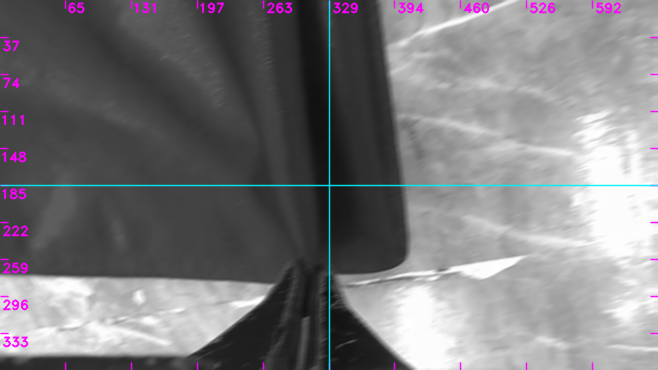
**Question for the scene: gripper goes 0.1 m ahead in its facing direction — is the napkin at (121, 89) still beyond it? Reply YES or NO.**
NO

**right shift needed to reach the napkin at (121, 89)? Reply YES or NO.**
NO

